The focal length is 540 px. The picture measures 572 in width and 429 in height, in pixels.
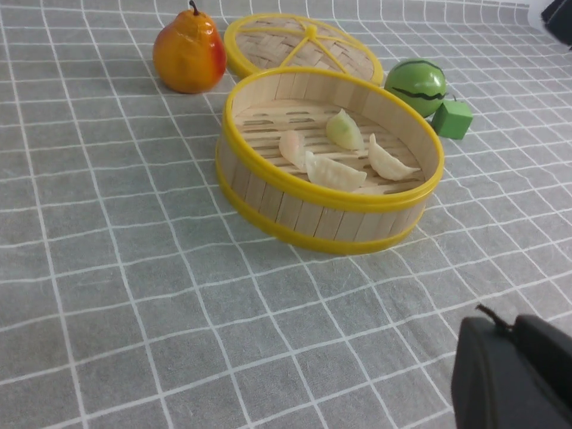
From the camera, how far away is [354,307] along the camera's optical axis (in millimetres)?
461

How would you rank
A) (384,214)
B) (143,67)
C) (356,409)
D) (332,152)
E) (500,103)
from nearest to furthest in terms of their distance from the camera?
(356,409) → (384,214) → (332,152) → (143,67) → (500,103)

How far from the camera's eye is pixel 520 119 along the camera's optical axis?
33.38 inches

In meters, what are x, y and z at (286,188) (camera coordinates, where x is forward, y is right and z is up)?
(0.441, 0.001, 0.021)

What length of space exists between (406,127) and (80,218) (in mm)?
338

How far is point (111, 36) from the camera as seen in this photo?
0.71 meters

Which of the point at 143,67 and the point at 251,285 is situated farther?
the point at 143,67

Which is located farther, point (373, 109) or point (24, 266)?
point (373, 109)

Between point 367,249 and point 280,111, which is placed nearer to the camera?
point 367,249

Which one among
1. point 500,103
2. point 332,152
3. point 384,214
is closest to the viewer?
point 384,214

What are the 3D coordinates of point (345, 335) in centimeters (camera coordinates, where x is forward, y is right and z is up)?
(43.5, 4.8, -9.9)

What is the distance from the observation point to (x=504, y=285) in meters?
0.54

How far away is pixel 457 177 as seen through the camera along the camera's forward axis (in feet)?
2.20

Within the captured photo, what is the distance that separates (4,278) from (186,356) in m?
0.14

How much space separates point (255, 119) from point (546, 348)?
0.50 metres

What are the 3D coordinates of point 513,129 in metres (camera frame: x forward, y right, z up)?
(0.815, 0.344, 0.129)

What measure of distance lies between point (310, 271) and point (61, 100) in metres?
0.33

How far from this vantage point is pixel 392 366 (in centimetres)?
42.5

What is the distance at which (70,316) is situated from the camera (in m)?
0.39

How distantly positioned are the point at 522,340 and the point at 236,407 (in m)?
0.29

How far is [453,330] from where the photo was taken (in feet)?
1.54

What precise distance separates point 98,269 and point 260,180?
5.78 inches

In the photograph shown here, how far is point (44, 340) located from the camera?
368mm
